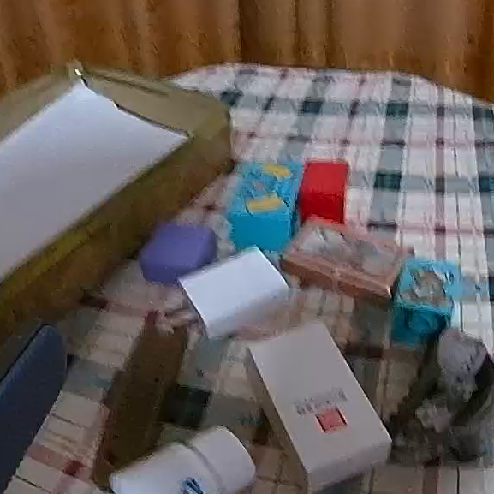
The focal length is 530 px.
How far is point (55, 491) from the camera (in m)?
0.20
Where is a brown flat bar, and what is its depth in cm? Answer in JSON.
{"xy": [144, 390], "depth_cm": 24.0}
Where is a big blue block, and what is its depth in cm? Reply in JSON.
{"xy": [263, 211], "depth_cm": 33.2}
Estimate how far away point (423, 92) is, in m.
0.50
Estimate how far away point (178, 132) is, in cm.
46.0
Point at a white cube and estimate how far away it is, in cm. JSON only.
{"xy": [235, 291], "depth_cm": 28.8}
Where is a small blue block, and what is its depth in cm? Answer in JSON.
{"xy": [423, 298], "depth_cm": 26.2}
